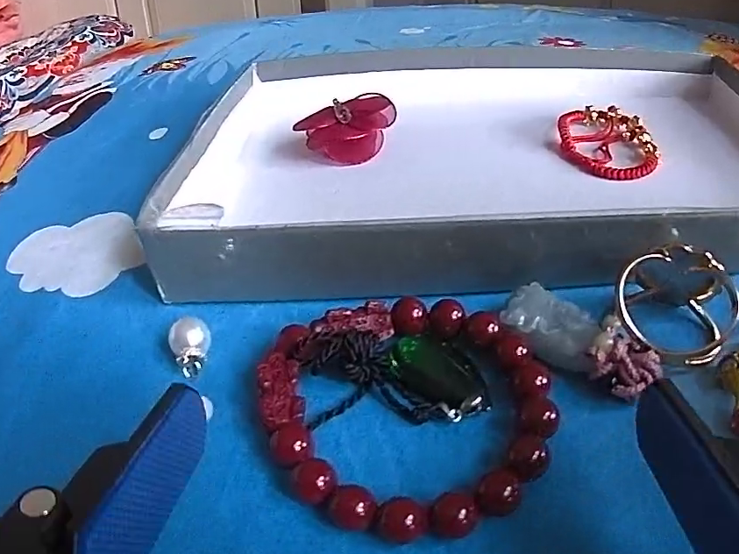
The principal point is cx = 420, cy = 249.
Question: Determine the vector, in centimetres, from the camera's origin to the red flower brooch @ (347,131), with components along x forward, y right, z up.
Answer: (23.9, -3.3, 4.9)

